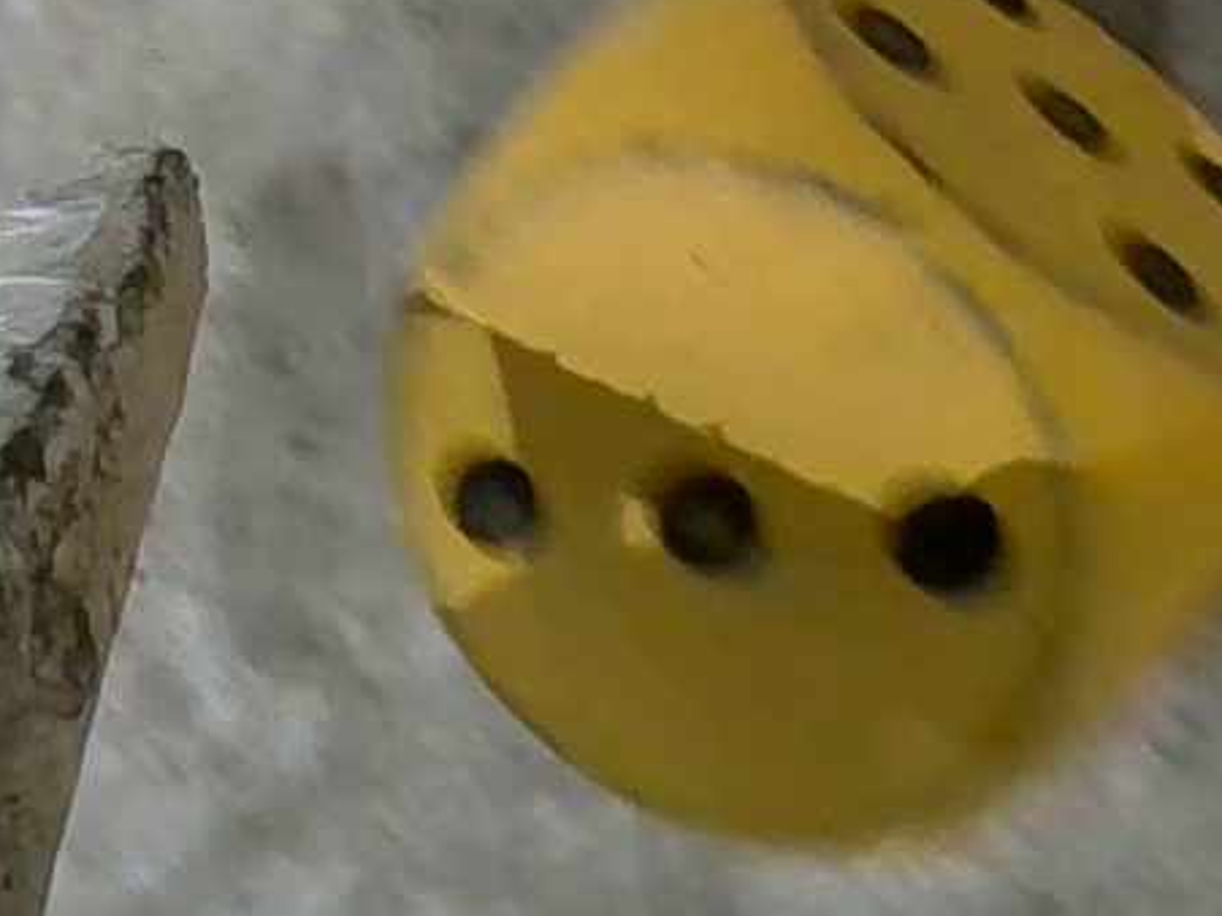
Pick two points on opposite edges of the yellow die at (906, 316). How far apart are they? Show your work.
Actual size ≈ 6.2 cm
Opposite edges: (521, 723), (1148, 62)
Apparent size = √((1148 − 521)² + (723 − 62)²) = 911 px
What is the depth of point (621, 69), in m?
0.101
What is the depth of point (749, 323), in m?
0.096
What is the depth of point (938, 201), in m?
0.093
